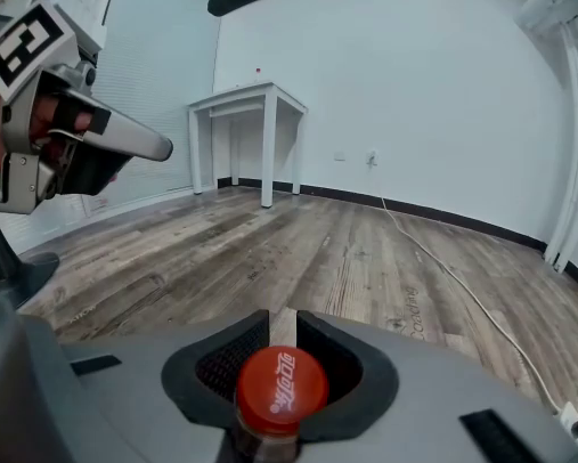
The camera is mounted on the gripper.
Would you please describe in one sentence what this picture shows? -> A gripper holds a bottle with a red Coca-Cola cap in a room with a plank floor, a white table by the pale wall, a white cable on the floor and part of another robotic device at the left.
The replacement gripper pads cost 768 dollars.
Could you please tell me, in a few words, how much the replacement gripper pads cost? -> 768 dollars
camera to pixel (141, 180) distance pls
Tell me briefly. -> 96.3 centimeters.
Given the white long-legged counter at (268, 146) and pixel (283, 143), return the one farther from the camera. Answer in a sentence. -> Pixel (283, 143) is more distant.
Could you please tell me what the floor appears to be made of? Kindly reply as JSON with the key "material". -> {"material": "wood or wood-look planks"}
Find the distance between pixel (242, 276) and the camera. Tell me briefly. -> Roughly 46.9 centimeters from the viewpoint.
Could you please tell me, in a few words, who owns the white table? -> Sorry, the photo can't show that.
